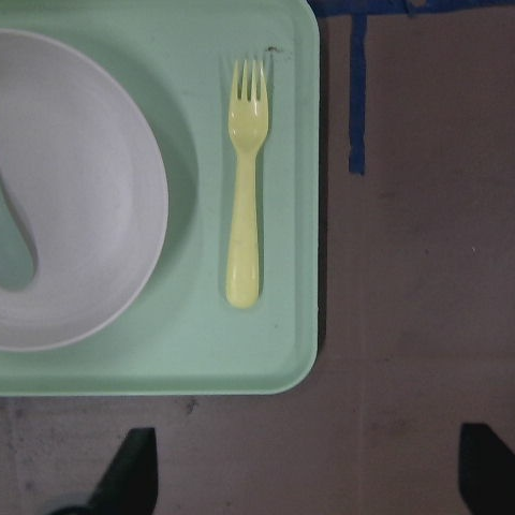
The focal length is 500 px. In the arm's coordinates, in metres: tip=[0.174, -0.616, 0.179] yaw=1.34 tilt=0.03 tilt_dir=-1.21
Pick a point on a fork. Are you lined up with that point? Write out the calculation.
Fork: pixel (248, 109)
Going straight down, the gripper lands at: (293, 313)
Offset right in the image ≈ -0.026 m
Offset up in the image ≈ 0.135 m
Image right, in the arm's axes = (cos(yaw), sin(yaw)) = (cos(1.34), sin(1.34)) = (0.229, 0.973)
Image up, in the arm's axes = (-sin(yaw), cos(yaw)) = (-0.973, 0.229)
Move = offset right * image right + offset up * image up = -0.026 * (0.229, 0.973) + 0.135 * (-0.973, 0.229) = (-0.137, 0.006) m
Goal = tip + move = (0.174, -0.616) + (-0.137, 0.006) = (0.037, -0.610) m
Length of the move = sqrt((-0.137)^2 + 0.006^2) = 0.137 m
Lined up (within 0.02 m)? 0.137 >= 0.02, so no
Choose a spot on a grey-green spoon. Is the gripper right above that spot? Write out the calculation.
Grey-green spoon: pixel (0, 247)
Going straight down, the gripper lands at: (293, 313)
Offset right in the image ≈ -0.193 m
Offset up in the image ≈ 0.050 m
Image right, in the arm's axes = (cos(yaw), sin(yaw)) = (cos(1.34), sin(1.34)) = (0.229, 0.973)
Image up, in the arm's axes = (-sin(yaw), cos(yaw)) = (-0.973, 0.229)
Move = offset right * image right + offset up * image up = -0.193 * (0.229, 0.973) + 0.050 * (-0.973, 0.229) = (-0.093, -0.176) m
Goal = tip + move = (0.174, -0.616) + (-0.093, -0.176) = (0.081, -0.792) m
Length of the move = sqrt((-0.093)^2 + (-0.176)^2) = 0.199 m
Lined up (within 0.02 m)? 0.199 >= 0.02, so no
